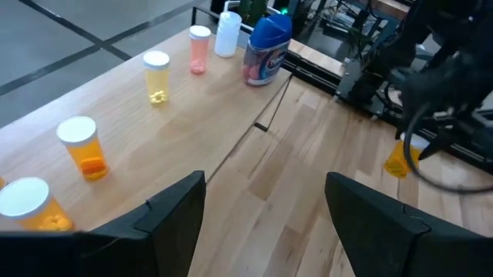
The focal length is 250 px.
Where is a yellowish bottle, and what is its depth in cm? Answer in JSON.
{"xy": [156, 58], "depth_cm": 26.8}
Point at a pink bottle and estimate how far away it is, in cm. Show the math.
Pixel: (199, 31)
Edge pixels: (200, 25), (200, 73)
Apparent span = 73 - 25 = 48 px
Real span ≈ 6.4 cm
Distance = focal length · real span / apparent span = 250 · 6.4 / 48 = 33.3 cm
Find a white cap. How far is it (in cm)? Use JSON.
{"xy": [25, 195], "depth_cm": 15.5}
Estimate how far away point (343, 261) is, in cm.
38.7
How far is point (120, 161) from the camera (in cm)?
25.0
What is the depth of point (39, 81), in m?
1.555
